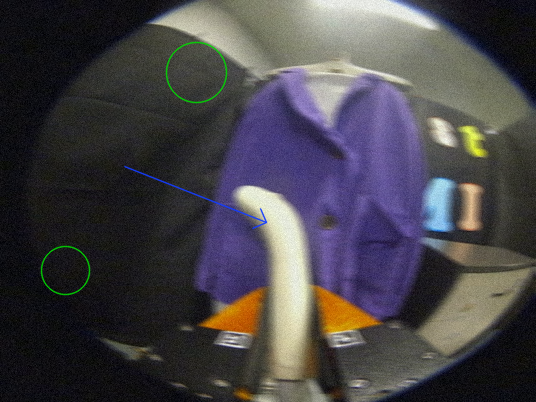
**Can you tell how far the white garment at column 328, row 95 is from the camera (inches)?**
It's about 12.2 inches away.

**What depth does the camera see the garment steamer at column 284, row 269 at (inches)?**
Estimated at 4.8 inches.

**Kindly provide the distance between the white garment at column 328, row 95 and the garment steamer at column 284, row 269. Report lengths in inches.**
Around 15.1 inches, point to point.

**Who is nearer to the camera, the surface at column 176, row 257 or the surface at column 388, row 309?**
Should be the surface at column 388, row 309.

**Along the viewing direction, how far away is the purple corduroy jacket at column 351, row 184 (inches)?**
Roughly 9.4 inches from the viewpoint.

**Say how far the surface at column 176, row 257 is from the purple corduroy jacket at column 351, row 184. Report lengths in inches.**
Roughly 31.6 inches in a straight line.

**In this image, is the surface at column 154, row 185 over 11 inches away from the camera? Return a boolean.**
true

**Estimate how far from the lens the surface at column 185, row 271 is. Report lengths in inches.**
It's 29.8 inches away.

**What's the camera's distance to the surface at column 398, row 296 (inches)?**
Depth: 8.5 inches.

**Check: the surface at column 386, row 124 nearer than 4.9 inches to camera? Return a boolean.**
false

